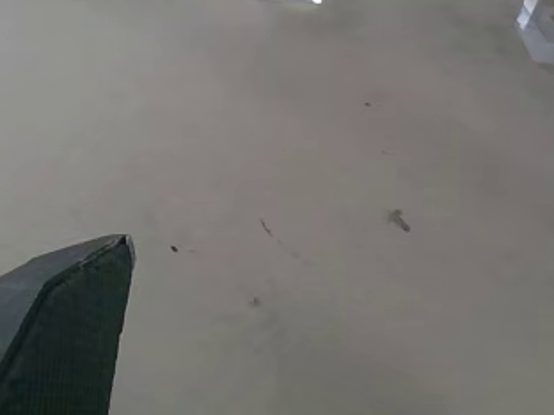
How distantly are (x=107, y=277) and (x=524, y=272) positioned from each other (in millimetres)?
123

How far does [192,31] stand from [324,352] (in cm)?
13.4

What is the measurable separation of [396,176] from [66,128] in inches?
3.67

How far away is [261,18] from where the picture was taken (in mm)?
257

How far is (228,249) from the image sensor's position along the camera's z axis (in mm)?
174

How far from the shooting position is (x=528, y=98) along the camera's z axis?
0.245 meters

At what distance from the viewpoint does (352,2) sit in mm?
276

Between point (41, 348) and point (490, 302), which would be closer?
point (41, 348)

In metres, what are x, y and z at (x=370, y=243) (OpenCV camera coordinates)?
(0.024, 0.009, 0.182)

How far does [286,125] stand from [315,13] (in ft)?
0.236

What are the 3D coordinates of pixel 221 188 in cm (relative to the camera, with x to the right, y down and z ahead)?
(-1.5, -0.5, 18.9)

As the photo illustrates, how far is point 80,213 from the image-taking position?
17.5cm

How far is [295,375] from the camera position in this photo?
149 millimetres

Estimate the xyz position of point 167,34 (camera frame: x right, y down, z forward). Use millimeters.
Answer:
(-36, -58, 240)

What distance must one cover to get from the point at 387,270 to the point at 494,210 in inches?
1.71

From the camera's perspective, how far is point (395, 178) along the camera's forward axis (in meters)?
0.203

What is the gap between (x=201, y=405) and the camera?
139 millimetres

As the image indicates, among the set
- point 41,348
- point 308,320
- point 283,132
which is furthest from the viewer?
point 283,132

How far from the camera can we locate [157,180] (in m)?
0.188

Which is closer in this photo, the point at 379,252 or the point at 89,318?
the point at 89,318

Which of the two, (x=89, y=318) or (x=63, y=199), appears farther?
(x=63, y=199)

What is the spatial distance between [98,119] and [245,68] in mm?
54

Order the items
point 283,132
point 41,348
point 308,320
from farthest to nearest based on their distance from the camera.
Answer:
point 283,132
point 308,320
point 41,348
